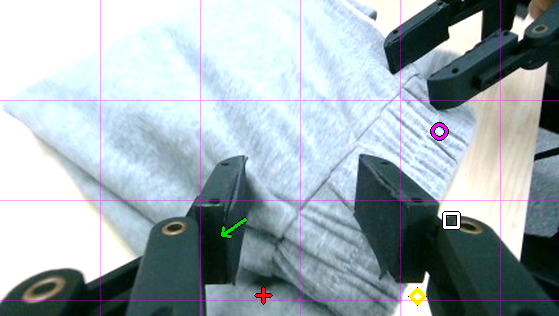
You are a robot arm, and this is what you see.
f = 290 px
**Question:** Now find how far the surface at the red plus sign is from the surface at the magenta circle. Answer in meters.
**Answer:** They're about 0.129 metres apart.

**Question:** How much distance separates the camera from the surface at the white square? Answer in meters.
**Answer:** About 0.068 metres from the camera.

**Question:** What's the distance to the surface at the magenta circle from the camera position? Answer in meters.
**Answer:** Approximately 0.159 metres.

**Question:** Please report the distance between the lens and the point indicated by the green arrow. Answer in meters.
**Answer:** Maybe 0.071 metres.

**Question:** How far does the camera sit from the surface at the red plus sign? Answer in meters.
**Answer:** About 0.097 metres.

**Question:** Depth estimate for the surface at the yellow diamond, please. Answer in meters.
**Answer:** Maybe 0.125 metres.

